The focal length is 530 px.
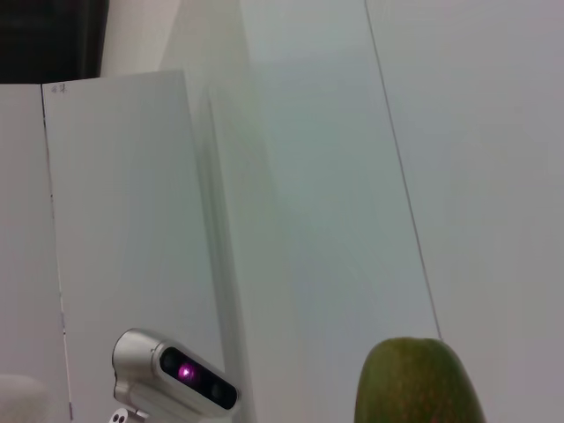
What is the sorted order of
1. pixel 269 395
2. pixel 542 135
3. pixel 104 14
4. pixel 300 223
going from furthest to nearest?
pixel 104 14, pixel 269 395, pixel 300 223, pixel 542 135

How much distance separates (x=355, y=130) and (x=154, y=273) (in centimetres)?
79.5

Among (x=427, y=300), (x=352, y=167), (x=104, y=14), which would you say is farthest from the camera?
(x=104, y=14)

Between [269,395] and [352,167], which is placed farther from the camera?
[269,395]

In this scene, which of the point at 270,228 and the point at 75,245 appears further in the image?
the point at 75,245

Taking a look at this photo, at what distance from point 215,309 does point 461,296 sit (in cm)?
85.7

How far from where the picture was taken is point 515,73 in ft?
1.510

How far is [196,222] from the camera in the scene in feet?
4.415

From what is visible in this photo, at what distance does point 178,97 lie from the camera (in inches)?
55.37

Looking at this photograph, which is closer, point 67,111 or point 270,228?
point 270,228

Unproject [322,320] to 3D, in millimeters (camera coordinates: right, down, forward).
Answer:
(53, 166, 827)

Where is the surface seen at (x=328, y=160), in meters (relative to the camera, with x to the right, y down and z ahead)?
(0.057, -0.075, 0.760)

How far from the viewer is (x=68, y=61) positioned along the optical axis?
399.2 centimetres

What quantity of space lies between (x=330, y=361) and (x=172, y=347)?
429 millimetres

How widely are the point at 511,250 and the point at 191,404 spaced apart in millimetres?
306

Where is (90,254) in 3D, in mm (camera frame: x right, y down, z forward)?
(-484, 100, 1316)

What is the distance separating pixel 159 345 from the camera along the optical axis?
42.3 cm

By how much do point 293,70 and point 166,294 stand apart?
0.701 m

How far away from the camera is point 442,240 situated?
1.829 ft

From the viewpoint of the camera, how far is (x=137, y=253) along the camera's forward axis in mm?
1323

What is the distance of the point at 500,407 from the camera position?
50.5 cm

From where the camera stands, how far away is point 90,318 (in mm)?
1288

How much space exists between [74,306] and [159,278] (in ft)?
0.685
